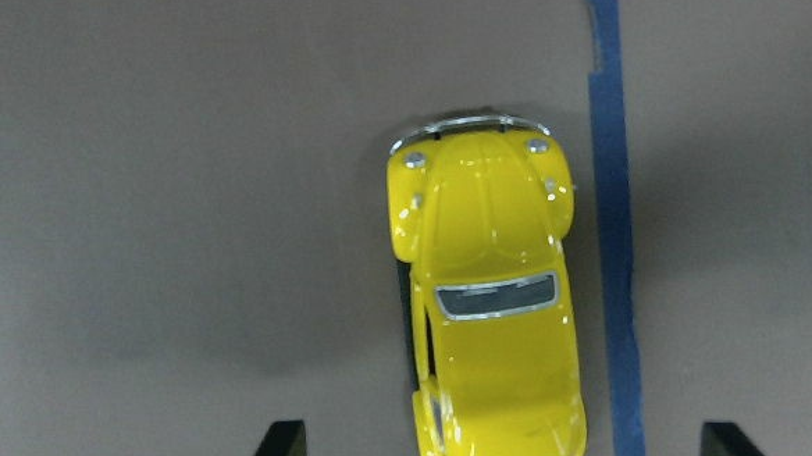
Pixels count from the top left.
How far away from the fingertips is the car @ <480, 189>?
0.062m
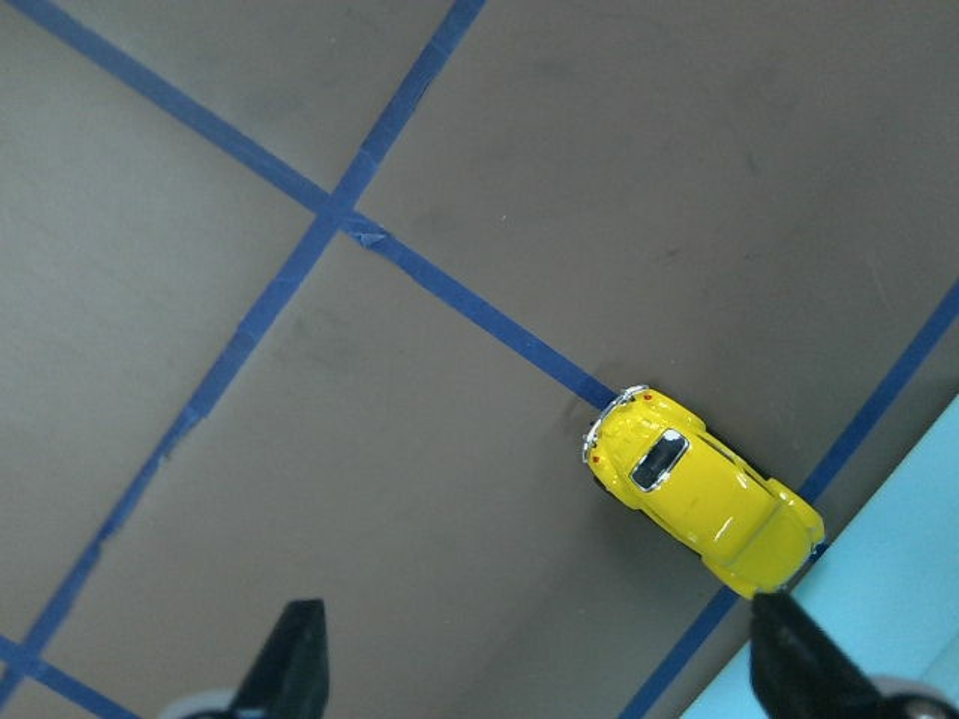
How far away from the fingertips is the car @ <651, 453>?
0.099m
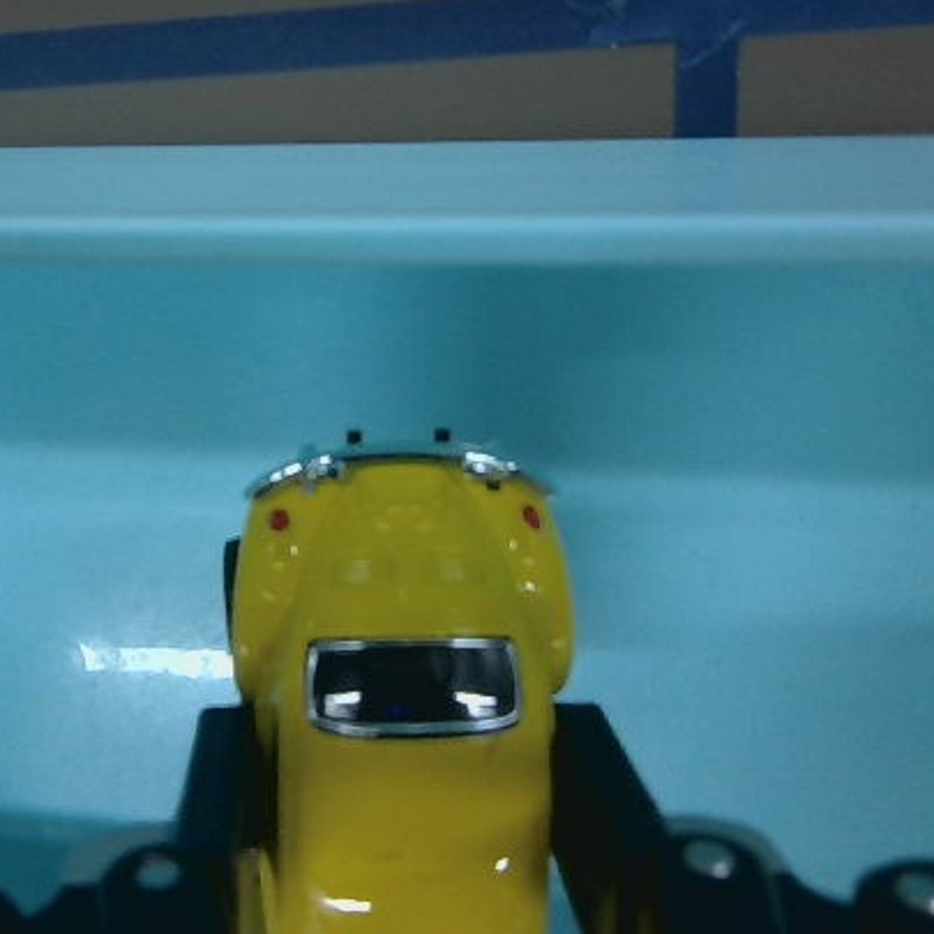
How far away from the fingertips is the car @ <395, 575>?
0.035m
